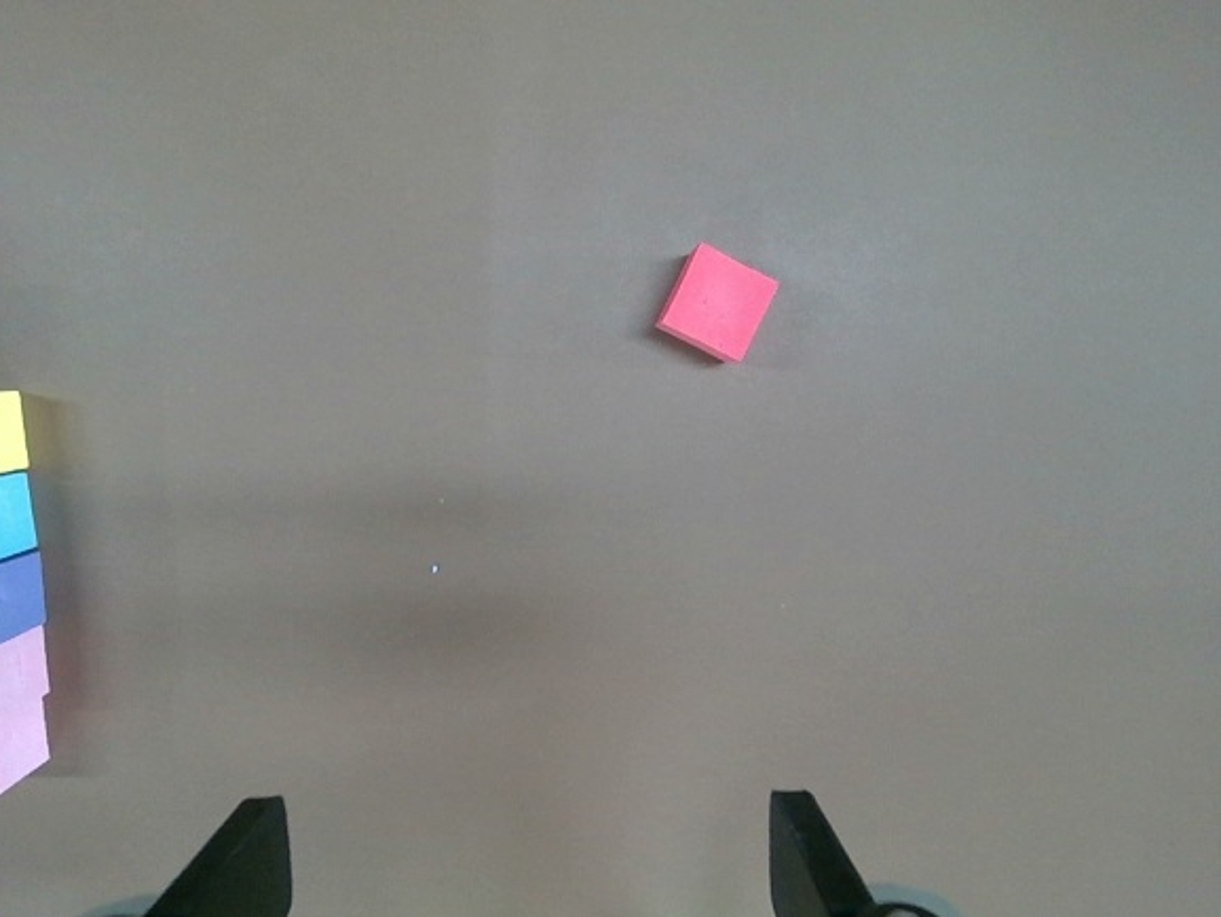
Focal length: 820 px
**Depth reading at the pink block at (721, 296)? Reply in plain English.**
The picture puts the pink block at (721, 296) at a depth of 552 mm.

**97 mm of clearance, enough for the pink block at (721, 296)? Reply YES or NO.**
YES

